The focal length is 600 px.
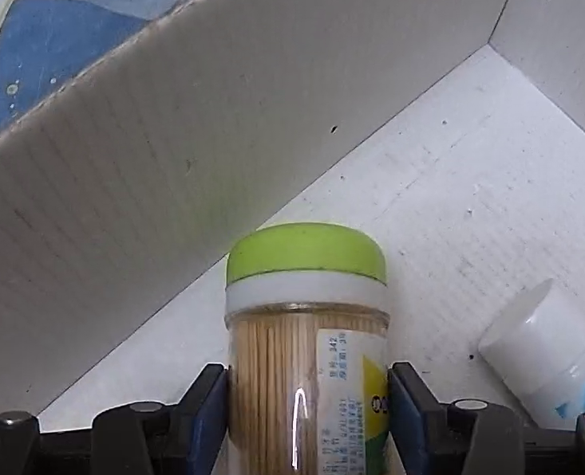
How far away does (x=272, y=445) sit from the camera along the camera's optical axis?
130mm

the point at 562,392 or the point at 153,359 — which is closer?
the point at 562,392

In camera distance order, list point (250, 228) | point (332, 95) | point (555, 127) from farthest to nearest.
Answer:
point (555, 127) > point (250, 228) > point (332, 95)

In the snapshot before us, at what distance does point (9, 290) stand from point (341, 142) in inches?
4.72

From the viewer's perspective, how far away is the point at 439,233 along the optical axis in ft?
0.668

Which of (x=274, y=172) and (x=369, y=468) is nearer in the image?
(x=369, y=468)

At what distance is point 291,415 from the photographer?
13.1cm

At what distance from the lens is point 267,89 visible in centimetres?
14.1

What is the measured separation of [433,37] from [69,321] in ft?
0.470

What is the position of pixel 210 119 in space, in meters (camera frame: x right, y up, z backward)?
(-0.019, 0.027, -0.132)

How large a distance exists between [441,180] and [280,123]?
0.258 feet

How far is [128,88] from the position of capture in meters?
0.105

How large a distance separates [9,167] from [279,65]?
6.8cm

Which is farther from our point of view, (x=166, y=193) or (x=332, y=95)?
(x=332, y=95)

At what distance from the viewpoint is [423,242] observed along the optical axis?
0.203 m

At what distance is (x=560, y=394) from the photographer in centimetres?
15.6

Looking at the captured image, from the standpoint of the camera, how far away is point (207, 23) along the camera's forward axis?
4.21 inches

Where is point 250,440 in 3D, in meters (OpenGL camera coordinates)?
(-0.010, -0.047, -0.134)

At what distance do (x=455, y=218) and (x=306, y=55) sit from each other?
93 millimetres

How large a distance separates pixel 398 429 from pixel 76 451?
7.1cm

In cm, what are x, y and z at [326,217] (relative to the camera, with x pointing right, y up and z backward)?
(1.2, 0.7, -20.4)

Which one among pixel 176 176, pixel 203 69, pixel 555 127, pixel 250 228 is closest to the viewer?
pixel 203 69

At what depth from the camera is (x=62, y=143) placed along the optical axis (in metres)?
0.101
